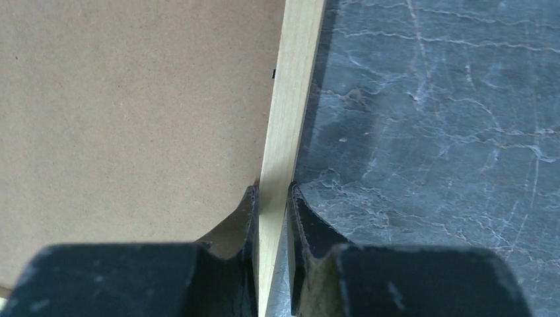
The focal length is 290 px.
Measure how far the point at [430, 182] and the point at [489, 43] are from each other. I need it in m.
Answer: 0.065
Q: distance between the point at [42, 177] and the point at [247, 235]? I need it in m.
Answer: 0.169
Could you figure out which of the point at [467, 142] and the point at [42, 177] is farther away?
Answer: point at [42, 177]
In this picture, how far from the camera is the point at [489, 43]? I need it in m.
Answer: 0.118
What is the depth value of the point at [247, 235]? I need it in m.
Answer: 0.083
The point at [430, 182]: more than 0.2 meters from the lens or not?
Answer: nope
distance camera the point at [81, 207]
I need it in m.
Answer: 0.180
